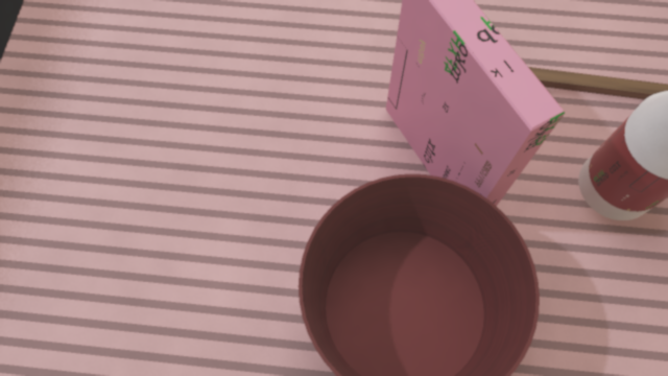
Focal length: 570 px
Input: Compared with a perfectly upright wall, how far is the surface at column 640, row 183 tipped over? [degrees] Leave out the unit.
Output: 0
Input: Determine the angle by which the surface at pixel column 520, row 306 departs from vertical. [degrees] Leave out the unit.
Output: 9
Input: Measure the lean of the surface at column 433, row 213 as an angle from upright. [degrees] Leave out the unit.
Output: 10
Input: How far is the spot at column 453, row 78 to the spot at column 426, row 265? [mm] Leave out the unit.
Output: 106
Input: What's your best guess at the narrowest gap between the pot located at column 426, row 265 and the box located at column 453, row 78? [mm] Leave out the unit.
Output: 7
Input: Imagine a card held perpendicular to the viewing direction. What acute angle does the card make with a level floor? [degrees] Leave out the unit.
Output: 22
